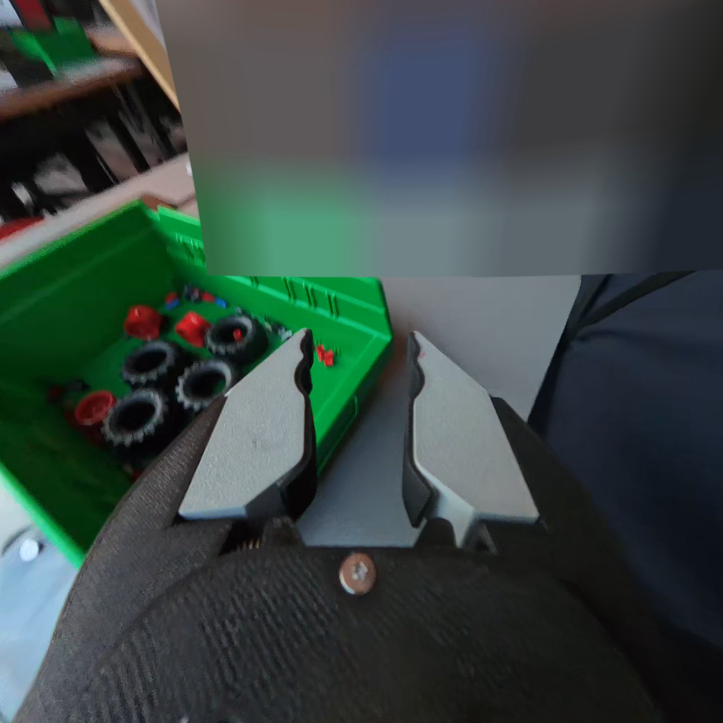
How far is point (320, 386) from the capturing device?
28.2cm

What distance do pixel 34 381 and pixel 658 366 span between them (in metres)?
0.520

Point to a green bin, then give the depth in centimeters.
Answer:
[352, 313], 25.0 centimeters

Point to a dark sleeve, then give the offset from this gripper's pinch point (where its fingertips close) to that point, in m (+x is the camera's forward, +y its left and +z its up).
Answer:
[645,430], offset (0.053, -0.193, -0.062)

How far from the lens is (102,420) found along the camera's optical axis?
255 mm

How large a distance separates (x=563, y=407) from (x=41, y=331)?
1.546 feet

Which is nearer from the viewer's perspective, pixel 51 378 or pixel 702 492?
pixel 702 492

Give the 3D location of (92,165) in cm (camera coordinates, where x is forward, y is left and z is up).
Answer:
(170.2, 151.1, 109.9)

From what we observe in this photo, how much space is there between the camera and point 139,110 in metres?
1.600

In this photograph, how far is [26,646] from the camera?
0.590 feet

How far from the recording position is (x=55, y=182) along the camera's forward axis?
6.264 feet

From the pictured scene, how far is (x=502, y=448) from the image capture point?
0.250 ft

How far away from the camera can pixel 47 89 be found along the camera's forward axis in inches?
43.95

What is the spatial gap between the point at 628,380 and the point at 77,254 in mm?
483

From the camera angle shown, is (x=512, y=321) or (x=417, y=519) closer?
(x=417, y=519)

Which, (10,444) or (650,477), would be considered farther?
(650,477)

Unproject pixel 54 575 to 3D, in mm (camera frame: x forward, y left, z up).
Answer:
(198, 201, -140)

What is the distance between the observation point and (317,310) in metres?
0.271

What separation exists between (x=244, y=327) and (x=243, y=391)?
232 mm
